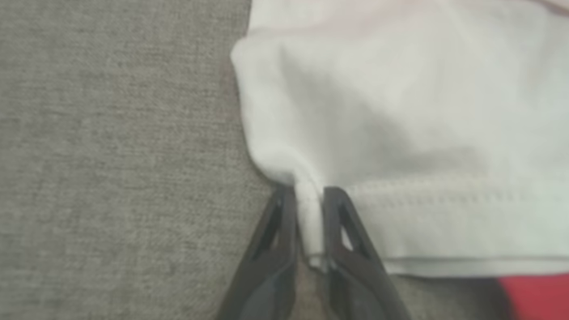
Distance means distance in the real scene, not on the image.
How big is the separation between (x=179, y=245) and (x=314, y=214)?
3.3 centimetres

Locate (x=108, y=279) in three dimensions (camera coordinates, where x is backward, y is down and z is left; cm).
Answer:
(-9.0, 2.6, 3.9)

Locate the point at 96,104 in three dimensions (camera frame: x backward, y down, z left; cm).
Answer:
(-10.9, -1.4, 4.9)

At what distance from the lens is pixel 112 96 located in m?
0.11

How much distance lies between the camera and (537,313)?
0.260 ft

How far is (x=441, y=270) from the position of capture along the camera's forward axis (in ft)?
0.29

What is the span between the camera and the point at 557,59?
0.10m

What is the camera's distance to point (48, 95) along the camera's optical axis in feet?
0.36

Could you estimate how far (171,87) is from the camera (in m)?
0.11

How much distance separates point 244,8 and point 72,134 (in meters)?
0.07

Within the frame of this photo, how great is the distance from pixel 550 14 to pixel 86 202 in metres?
0.13

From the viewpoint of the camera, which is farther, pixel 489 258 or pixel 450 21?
pixel 450 21

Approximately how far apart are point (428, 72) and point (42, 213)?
10.0 cm

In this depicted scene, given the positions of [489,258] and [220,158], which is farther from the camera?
[220,158]

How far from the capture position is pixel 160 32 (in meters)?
0.12

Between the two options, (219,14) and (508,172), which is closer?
(508,172)

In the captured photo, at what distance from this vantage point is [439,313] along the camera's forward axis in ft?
0.31
